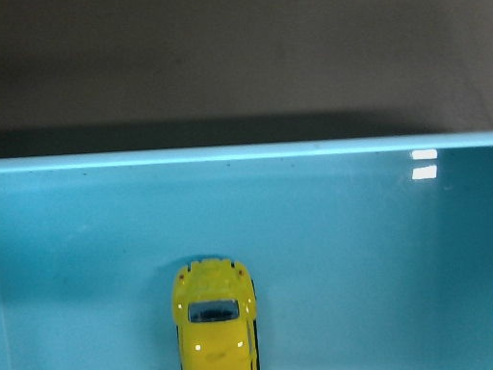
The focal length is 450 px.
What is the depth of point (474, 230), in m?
0.257
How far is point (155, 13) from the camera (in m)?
0.243
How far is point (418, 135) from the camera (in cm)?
25.1
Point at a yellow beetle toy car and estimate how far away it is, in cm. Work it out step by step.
Pixel: (214, 298)
Edges: (178, 346), (257, 339)
Apparent size = √((257 − 178)² + (346 − 339)²) = 79 px
Actual size ≈ 4.3 cm
Depth = focal length × actual size ÷ apparent size = 450 × 4.3 ÷ 79 = 24.5 cm
